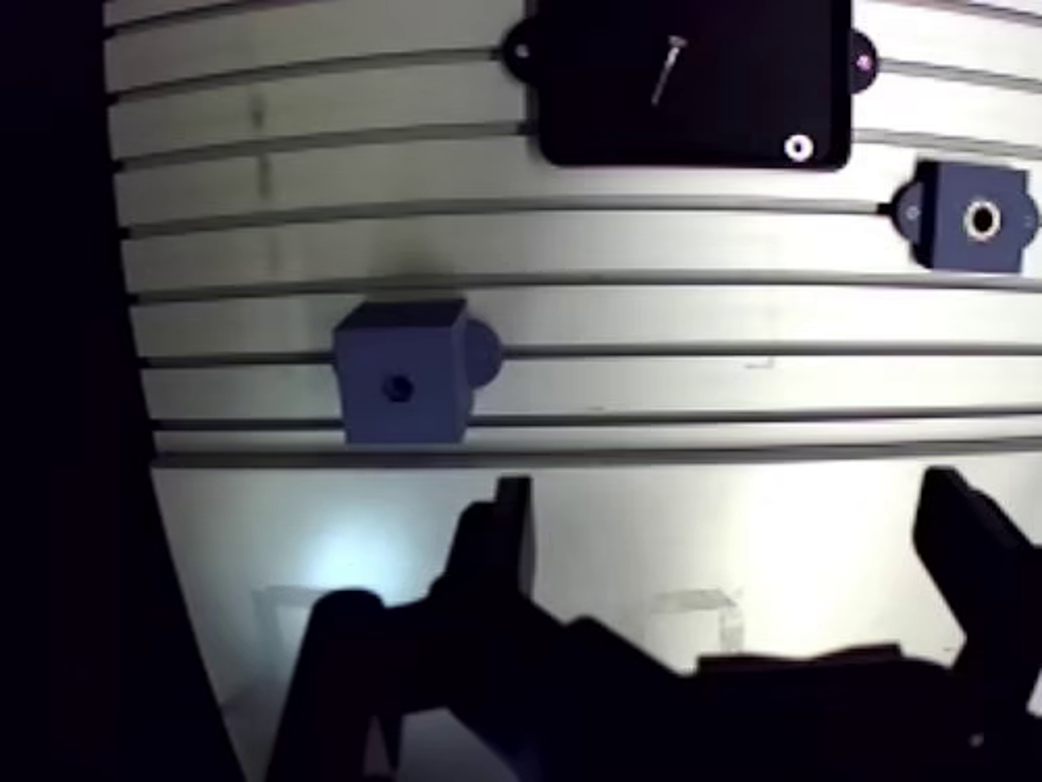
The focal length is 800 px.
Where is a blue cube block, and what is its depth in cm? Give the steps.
Position in the image: (417, 354)
Edges: (415, 303), (419, 442)
Size in pixels = √((419 − 415)² + (442 − 303)²) = 139 px
Physical size ≈ 8.9 cm
Depth = focal length × physical size / size in pixels = 800 × 8.9 / 139 = 51.2 cm
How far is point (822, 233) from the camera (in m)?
0.516
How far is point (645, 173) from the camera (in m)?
0.501
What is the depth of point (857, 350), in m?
0.548
